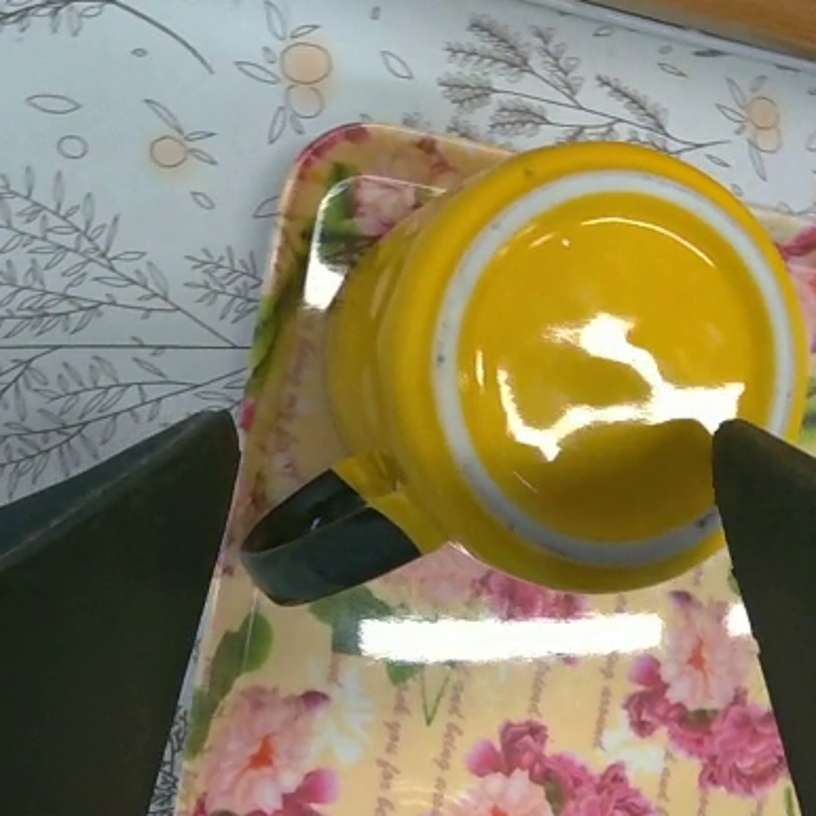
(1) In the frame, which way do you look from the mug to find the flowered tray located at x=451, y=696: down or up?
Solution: down
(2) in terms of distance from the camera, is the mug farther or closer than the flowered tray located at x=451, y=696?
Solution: closer
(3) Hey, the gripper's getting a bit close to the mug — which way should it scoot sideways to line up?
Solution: right
